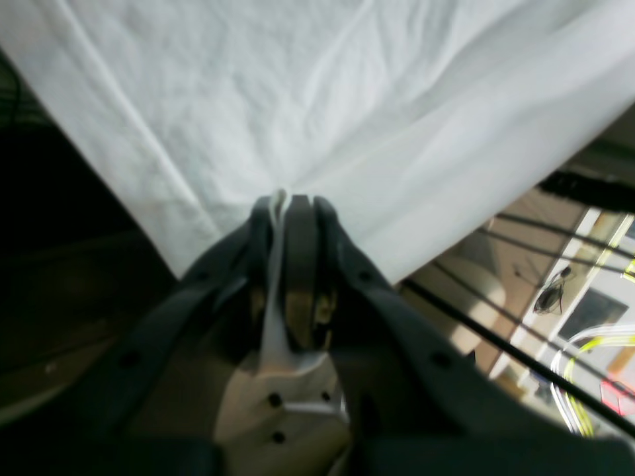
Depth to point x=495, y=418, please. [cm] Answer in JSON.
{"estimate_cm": 5.5}
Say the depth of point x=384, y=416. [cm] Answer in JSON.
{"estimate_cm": 7.2}
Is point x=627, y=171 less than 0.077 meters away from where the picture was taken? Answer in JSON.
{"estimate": false}
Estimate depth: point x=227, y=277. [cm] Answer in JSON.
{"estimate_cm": 8.3}
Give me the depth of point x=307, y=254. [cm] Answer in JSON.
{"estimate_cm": 9.7}
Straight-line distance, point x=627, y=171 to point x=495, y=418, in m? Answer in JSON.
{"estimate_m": 0.190}
